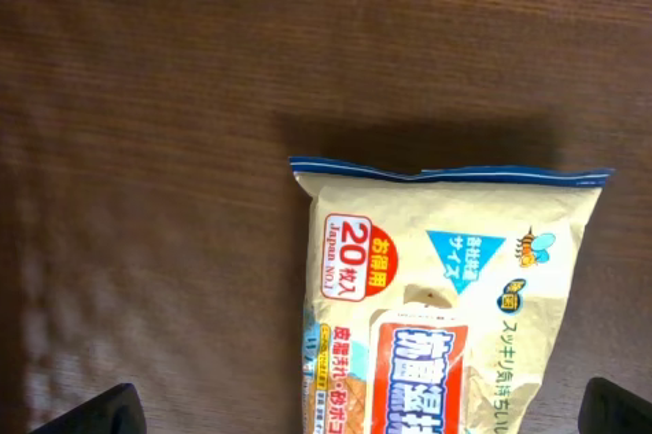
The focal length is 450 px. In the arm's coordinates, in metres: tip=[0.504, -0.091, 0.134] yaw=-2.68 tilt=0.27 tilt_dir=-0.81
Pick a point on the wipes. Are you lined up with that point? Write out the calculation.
Wipes: pixel (439, 359)
Where the gripper would land: (383, 277)
Gap right in the picture ≈ 0.027 m
Gap up in the picture ≈ -0.038 m
Picture right, in the arm's axes = (cos(yaw), sin(yaw)) = (cos(-2.68), sin(-2.68)) = (-0.895, -0.445)
Picture up, in the arm's axes = (-sin(yaw), cos(yaw)) = (0.445, -0.895)
Move = gap right * picture right + gap up * picture up = 0.027 * (-0.895, -0.445) + (-0.038) * (0.445, -0.895) = (-0.041, 0.022) m
Goal = tip + move = (0.504, -0.091) + (-0.041, 0.022) = (0.463, -0.069) m
Length of the move = sqrt((-0.041)^2 + 0.022^2) = 0.047 m
Lined up (within 0.02 m)? 0.047 >= 0.02, so no
